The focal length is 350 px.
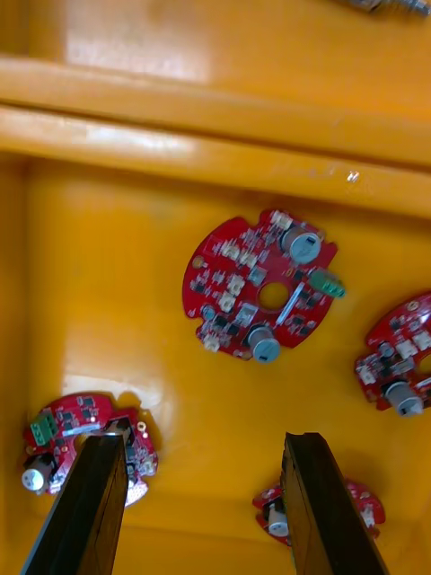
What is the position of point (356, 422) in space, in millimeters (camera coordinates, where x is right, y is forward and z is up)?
(103, 242, -99)

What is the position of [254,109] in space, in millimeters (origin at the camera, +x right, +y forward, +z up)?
(17, 127, 61)

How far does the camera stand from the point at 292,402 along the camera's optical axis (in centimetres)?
23.8

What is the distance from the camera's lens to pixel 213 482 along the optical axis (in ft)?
0.851

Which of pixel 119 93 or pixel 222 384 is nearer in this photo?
pixel 119 93

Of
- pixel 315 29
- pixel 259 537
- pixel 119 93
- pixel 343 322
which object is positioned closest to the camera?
pixel 119 93

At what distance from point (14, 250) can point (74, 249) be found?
33 mm

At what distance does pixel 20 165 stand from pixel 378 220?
0.661 ft

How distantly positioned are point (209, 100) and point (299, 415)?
0.205m

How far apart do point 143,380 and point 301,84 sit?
0.652 feet

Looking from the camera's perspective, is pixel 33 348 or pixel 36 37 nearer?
pixel 36 37

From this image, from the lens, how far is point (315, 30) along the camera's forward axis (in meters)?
0.174

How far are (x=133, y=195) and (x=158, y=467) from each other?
7.62 inches

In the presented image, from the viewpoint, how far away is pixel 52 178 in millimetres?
197

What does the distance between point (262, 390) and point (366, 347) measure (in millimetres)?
73

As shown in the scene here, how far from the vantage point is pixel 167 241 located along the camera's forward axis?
0.676 feet

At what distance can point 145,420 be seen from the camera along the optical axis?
0.244 m

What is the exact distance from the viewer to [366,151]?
0.427 ft

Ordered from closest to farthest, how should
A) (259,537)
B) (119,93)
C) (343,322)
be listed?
(119,93) < (343,322) < (259,537)

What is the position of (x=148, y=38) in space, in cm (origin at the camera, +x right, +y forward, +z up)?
(-3.0, 17.7, 12.2)

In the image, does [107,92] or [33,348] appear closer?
[107,92]

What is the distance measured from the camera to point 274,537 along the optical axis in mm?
267

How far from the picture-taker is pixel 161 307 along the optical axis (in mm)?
219
